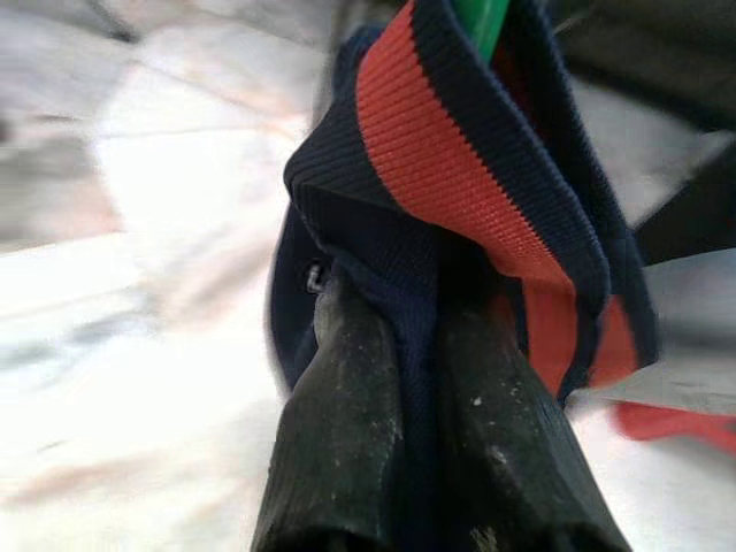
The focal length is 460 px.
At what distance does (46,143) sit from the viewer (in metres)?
0.854

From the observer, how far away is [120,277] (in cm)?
76.4

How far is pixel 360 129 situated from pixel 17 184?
995 millimetres

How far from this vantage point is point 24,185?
2.685ft

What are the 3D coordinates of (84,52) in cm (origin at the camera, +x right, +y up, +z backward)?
(-59.4, 47.9, -95.3)

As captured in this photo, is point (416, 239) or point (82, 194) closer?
point (416, 239)

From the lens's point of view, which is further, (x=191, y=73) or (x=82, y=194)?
(x=191, y=73)

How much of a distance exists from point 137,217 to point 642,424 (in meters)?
0.973

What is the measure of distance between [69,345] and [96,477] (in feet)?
0.660

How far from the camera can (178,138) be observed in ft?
2.961

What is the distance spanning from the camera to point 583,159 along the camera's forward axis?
65 millimetres

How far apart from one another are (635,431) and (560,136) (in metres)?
0.936

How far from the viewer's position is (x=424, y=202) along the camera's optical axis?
0.062 m

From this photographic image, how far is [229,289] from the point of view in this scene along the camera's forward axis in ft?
2.581

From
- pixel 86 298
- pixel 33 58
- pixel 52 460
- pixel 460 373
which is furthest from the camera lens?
pixel 33 58

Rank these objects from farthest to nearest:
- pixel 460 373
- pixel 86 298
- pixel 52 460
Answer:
pixel 86 298 → pixel 52 460 → pixel 460 373

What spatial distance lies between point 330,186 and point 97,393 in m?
0.739

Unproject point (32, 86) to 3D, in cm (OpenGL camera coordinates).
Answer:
(-65.9, 38.2, -89.6)

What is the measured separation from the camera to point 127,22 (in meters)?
1.015

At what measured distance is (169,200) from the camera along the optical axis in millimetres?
846

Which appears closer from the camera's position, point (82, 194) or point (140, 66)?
point (82, 194)

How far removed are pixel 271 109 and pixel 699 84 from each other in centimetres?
83.6

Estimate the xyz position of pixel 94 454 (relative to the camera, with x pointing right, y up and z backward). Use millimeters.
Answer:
(-381, -243, -638)
